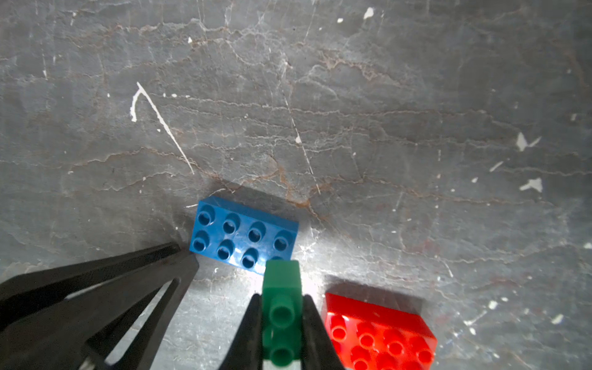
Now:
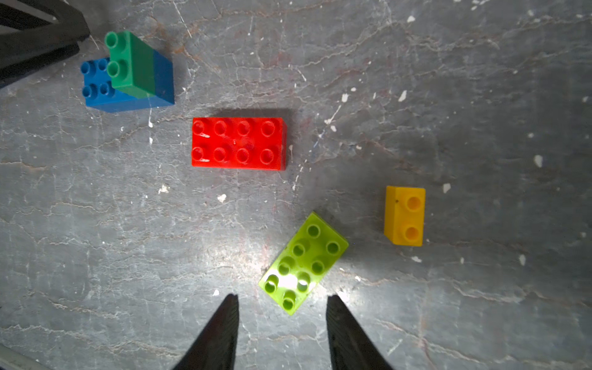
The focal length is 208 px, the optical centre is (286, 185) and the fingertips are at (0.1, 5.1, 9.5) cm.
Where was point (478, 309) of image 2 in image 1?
out of view
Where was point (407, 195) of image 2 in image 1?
out of view
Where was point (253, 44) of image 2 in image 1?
[397, 223]
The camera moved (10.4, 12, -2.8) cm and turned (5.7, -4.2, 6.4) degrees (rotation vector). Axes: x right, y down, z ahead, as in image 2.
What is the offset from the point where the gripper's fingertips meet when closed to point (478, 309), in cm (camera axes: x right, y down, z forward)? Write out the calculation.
In image 1: out of view, so can't triangulate
Depth by eye ≈ 12.9 cm
Right of the camera ≈ 12.0 cm
Down from the camera ≈ 7.2 cm
From the fingertips = (right, down, depth) − fingertips = (12.0, 7.2, 12.9) − (0.1, 5.1, 9.5) = (11.9, 2.1, 3.4) cm
Is that point where the fingertips would close? no
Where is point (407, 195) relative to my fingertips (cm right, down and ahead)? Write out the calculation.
In image 1: out of view, so can't triangulate
Depth by eye ≈ 11.5 cm
Right of the camera = (x − centre x) × depth ÷ focal length = (407 − 286) × 11.5 ÷ 208 = 6.7 cm
Down from the camera = (y − centre y) × depth ÷ focal length = (195 − 185) × 11.5 ÷ 208 = 0.6 cm
From the fingertips = (right, down, depth) − fingertips = (6.7, 0.6, 11.5) − (0.1, 5.1, 9.5) = (6.6, -4.5, 2.0) cm
Is that point where the fingertips would close? no
